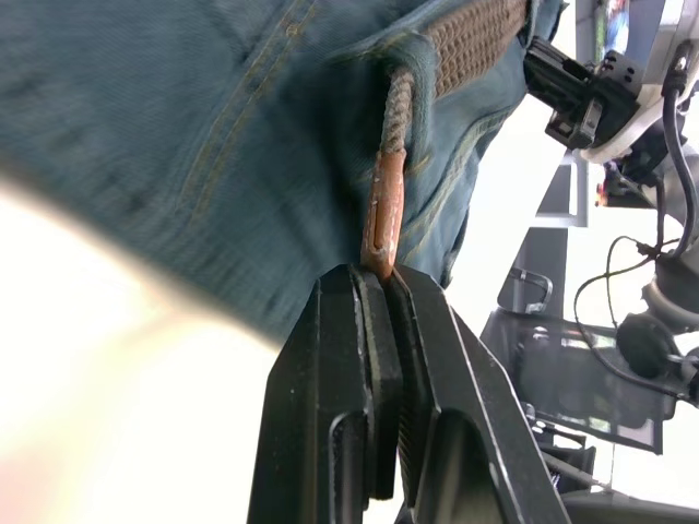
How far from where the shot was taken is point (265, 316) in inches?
6.15

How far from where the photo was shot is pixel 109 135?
99mm

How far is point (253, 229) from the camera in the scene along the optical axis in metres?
0.14

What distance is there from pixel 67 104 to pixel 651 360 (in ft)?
1.46

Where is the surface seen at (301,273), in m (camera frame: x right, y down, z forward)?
(-0.017, 0.004, 0.161)

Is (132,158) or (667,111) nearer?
(132,158)

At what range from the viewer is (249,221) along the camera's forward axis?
0.455 feet

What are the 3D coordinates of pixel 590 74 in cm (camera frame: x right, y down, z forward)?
(15.8, -12.3, 28.0)

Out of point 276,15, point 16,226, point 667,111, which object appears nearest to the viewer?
point 16,226

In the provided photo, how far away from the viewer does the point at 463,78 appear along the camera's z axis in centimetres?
17.0

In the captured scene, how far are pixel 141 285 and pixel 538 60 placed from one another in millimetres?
275

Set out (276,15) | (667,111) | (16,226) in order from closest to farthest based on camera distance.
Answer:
1. (16,226)
2. (276,15)
3. (667,111)

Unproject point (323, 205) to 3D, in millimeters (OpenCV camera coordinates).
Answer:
(-9, -21, 163)

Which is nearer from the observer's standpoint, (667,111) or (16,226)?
(16,226)

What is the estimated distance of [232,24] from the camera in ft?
0.41

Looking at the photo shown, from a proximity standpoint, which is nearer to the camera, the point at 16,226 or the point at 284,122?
the point at 16,226

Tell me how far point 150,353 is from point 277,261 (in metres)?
0.05

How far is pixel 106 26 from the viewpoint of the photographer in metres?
0.10

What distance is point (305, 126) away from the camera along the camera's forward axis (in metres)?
0.15

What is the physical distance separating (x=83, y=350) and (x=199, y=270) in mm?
37

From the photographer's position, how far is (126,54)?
4.04 inches

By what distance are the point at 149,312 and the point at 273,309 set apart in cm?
4.5
